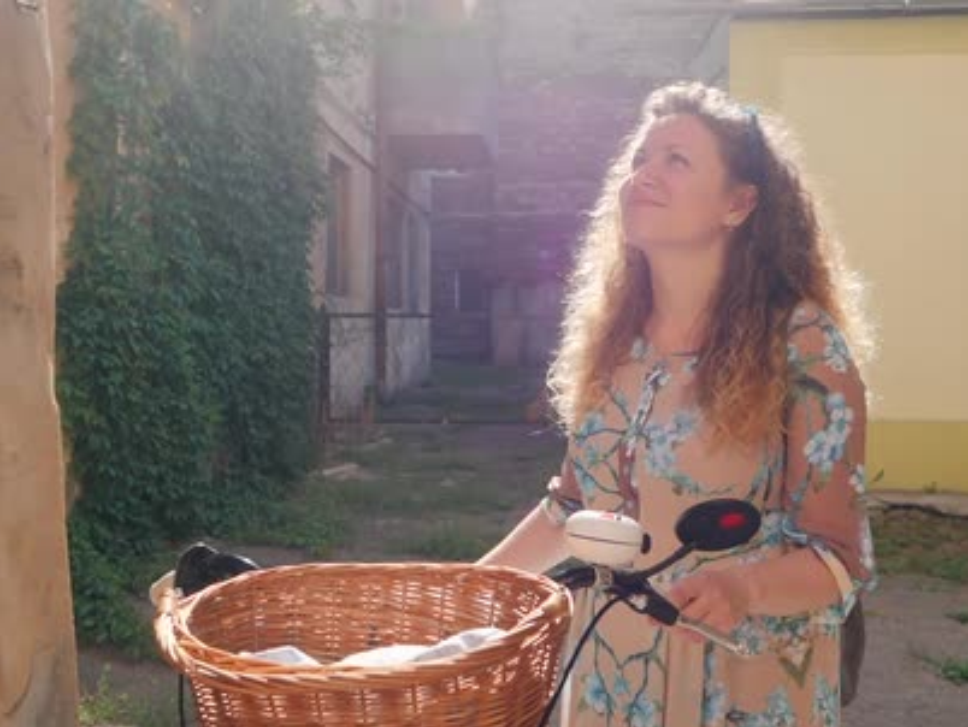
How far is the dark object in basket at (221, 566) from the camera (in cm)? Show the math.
Edge pixels: (175, 589), (252, 559)
Real size ≈ 10.8 cm
Size in pixels = √((252 − 175)² + (589 − 559)²) = 83 px
Focal length ≈ 1150 px
Depth = focal length × real size / size in pixels = 1150 × 10.8 / 83 = 149.6 cm
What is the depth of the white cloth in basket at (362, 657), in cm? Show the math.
Edge pixels: (246, 657), (505, 633)
Real size ≈ 27.8 cm
Size in pixels = √((505 − 246)² + (657 − 633)²) = 260 px
Depth = focal length × real size / size in pixels = 1150 × 27.8 / 260 = 123.0 cm
